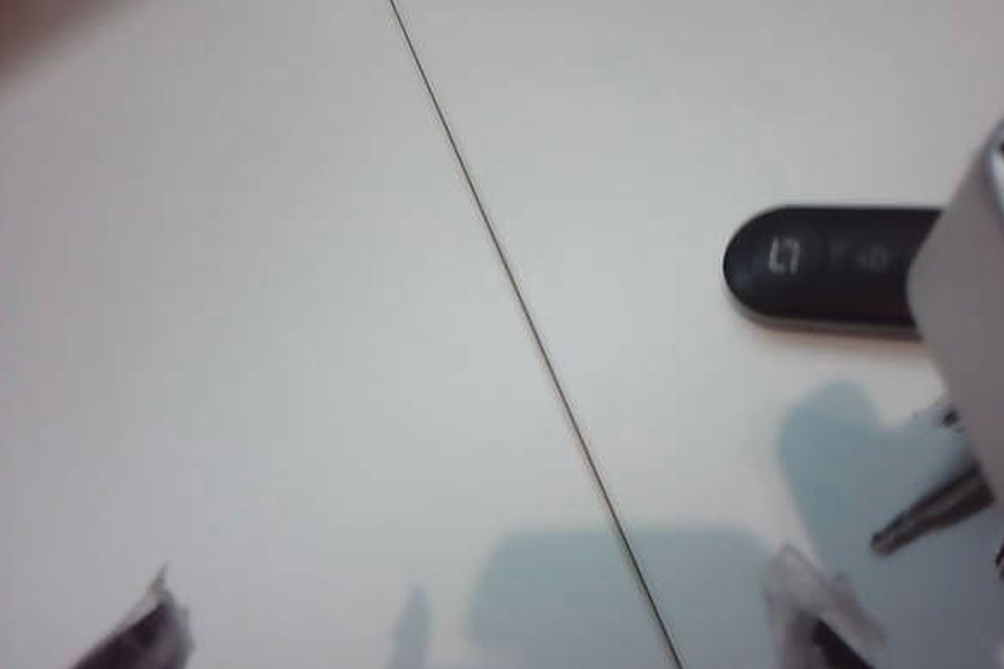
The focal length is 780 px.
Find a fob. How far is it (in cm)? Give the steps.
Location: (816, 265)
Edge pixels: (829, 325), (830, 207)
Apparent span = sqrt((830 - 829)^2 + (325 - 207)^2) = 118 px
True span ≈ 3.3 cm
Distance from the camera = focal length * true span / apparent span = 780 * 3.3 / 118 = 21.8 cm
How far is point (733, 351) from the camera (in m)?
0.222
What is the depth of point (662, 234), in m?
0.245
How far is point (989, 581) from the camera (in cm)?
18.0
